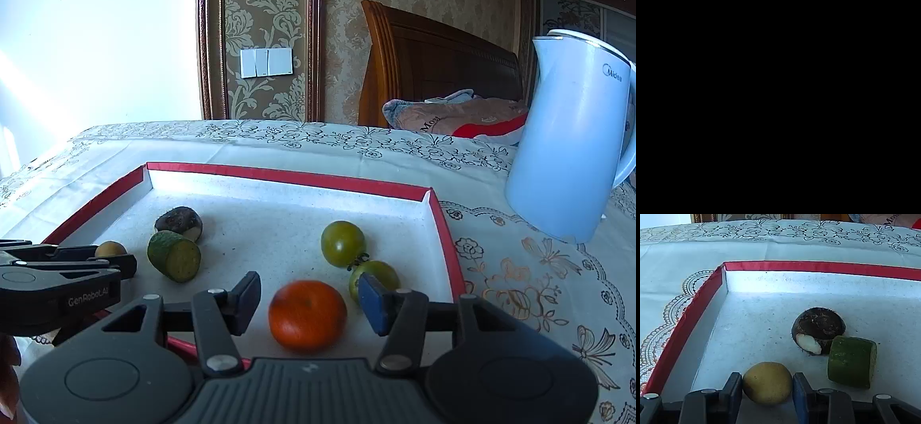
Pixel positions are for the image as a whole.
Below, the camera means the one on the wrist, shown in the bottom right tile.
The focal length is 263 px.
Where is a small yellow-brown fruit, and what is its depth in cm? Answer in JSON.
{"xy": [767, 382], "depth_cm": 14.4}
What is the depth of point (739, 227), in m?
0.485
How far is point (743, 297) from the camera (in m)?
0.270
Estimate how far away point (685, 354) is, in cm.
18.2
